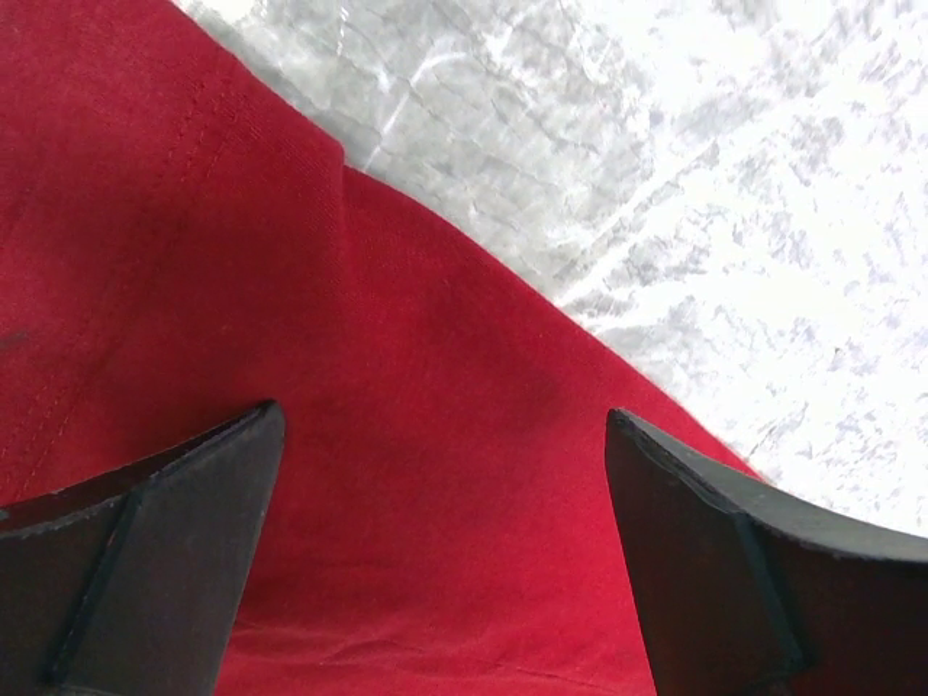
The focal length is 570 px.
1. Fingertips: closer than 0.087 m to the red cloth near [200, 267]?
Yes
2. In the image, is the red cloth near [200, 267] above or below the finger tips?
Above
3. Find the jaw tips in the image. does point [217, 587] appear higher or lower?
Lower
